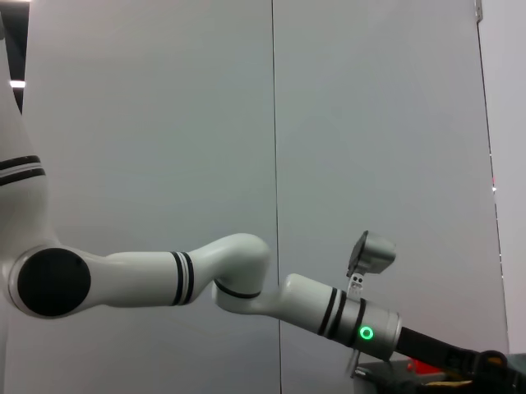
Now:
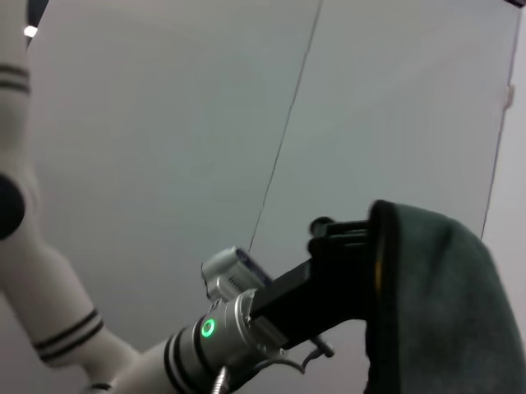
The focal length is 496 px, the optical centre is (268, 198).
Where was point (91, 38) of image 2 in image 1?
[73, 107]
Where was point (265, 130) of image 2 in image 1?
[257, 128]
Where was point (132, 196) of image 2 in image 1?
[162, 232]
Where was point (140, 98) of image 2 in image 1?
[136, 143]
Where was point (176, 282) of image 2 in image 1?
hidden
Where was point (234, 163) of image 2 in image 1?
[240, 169]
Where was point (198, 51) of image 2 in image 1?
[170, 79]
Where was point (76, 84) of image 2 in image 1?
[76, 152]
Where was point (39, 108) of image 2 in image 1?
[53, 187]
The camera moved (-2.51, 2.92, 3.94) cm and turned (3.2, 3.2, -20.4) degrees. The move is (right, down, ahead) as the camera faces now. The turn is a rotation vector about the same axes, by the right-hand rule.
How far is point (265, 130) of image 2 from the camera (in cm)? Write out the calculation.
Match in image 1: (257, 128)
Lens distortion: small
With the camera's turn undone = (257, 128) rotated by (-3.2, -3.2, 20.4) degrees = (250, 151)
Shift in y = 151 - 130 = 21 px
Pixels from centre = 151 - 198 = -47 px
Depth = (focal length * move down - pixels from centre * move ahead) / shift = (496 * 2.92 - (-47) * 3.94) / 21 = (1448.32 - (-185.18)) / 21 = 1633.5 / 21 = 77.8 cm
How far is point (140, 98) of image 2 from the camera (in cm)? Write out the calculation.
Match in image 1: (136, 143)
Lens distortion: small
With the camera's turn undone = (136, 143) rotated by (-3.2, -3.2, 20.4) degrees = (130, 122)
Shift in y = 122 - 98 = 24 px
Pixels from centre = 122 - 198 = -76 px
Depth = (focal length * move down - pixels from centre * move ahead) / shift = (496 * 2.92 - (-76) * 3.94) / 24 = (1448.32 - (-299.44)) / 24 = 1747.76 / 24 = 72.8 cm
